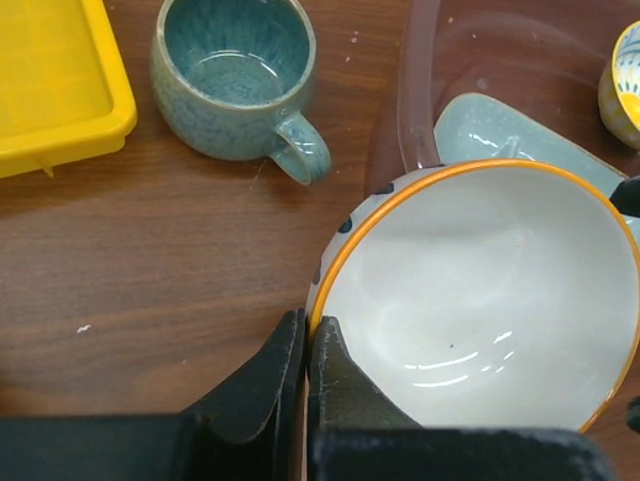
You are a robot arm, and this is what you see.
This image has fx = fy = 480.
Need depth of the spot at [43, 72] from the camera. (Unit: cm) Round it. The depth is 34 cm.
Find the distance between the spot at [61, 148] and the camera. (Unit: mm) Approximately 285 mm.
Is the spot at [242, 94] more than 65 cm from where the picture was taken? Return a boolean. false
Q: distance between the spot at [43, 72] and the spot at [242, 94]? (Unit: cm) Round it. My estimate is 14 cm.
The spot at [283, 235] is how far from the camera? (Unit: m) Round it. It's about 0.35 m away.
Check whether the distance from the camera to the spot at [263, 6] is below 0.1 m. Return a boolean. false
